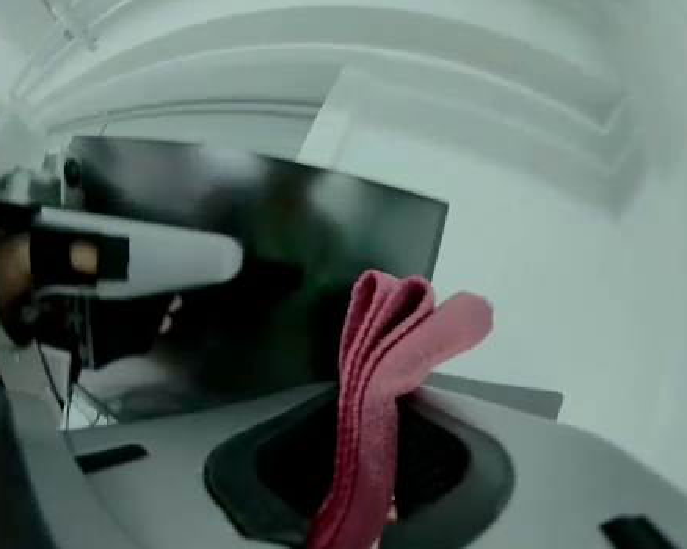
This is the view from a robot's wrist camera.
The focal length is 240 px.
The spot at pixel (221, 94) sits 847mm from the camera.
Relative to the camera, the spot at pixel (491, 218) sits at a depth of 518mm.
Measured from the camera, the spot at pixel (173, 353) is 201mm away.
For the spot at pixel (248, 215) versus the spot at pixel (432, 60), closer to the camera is the spot at pixel (248, 215).
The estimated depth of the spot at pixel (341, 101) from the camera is 592mm.
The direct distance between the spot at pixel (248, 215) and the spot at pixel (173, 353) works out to 152mm.
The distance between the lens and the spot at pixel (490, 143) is 543mm.
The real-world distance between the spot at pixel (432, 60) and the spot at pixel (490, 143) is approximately 383mm.
